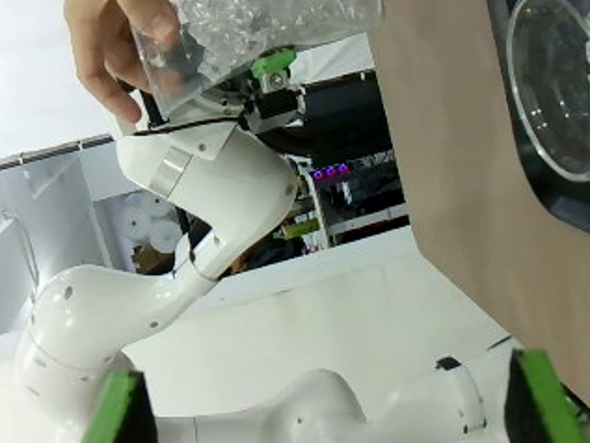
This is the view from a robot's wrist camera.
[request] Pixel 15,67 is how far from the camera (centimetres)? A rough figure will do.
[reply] 245 centimetres.
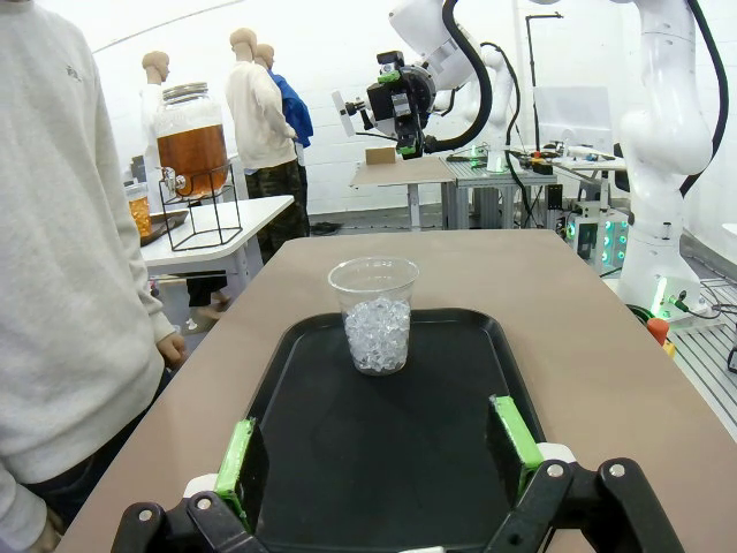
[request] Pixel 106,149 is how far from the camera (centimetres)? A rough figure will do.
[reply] 45 centimetres.
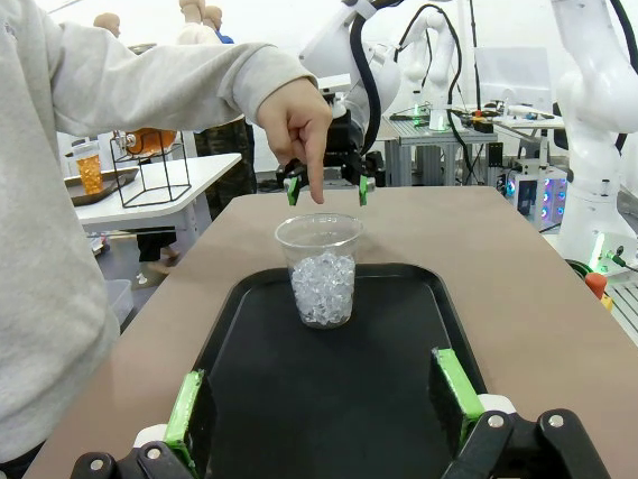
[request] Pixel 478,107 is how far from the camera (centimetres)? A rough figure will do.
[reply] 271 centimetres.
